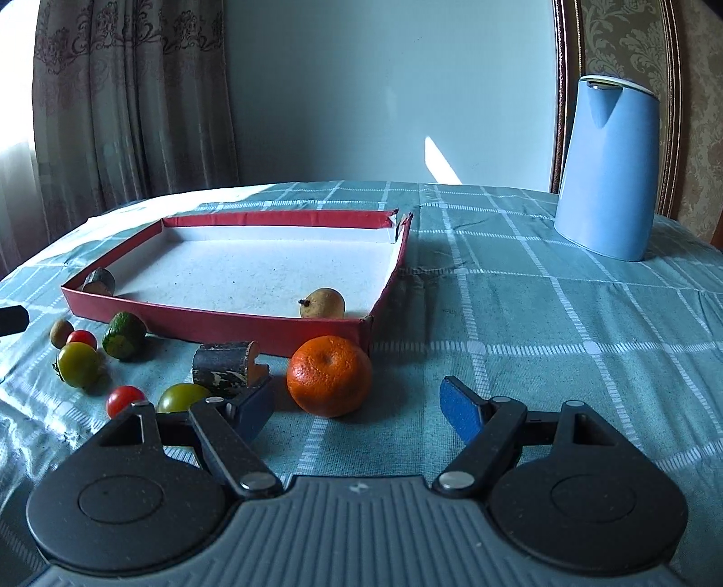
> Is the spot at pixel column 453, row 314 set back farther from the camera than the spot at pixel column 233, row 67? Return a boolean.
false
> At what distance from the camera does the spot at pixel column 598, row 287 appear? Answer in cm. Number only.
26.3
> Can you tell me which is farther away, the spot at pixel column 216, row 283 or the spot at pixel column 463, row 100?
spot at pixel column 463, row 100
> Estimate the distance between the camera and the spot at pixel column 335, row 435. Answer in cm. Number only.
16.0
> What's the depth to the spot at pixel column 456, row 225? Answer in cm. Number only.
39.8
